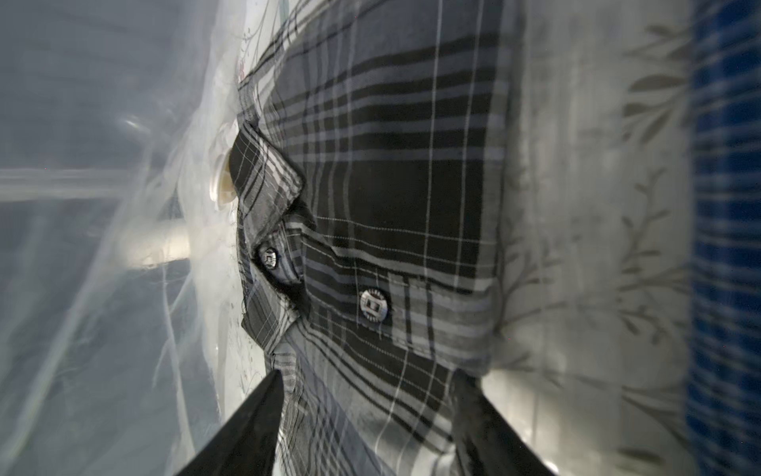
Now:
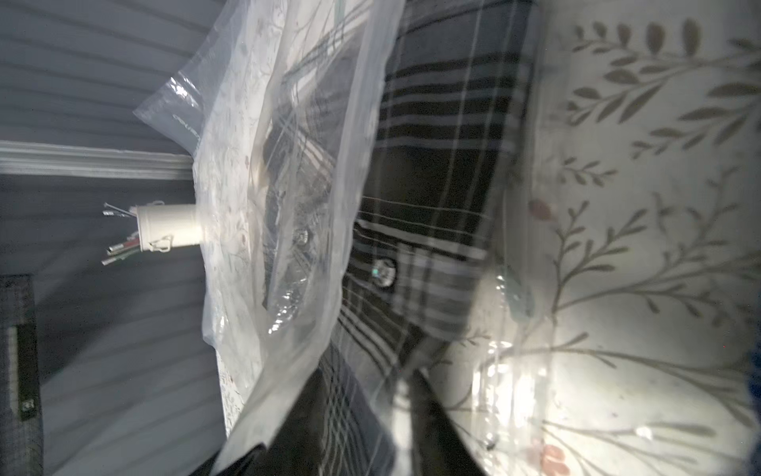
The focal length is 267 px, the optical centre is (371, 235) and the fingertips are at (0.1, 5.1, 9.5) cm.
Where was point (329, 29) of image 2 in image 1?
[281, 25]
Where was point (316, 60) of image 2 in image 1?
[273, 56]
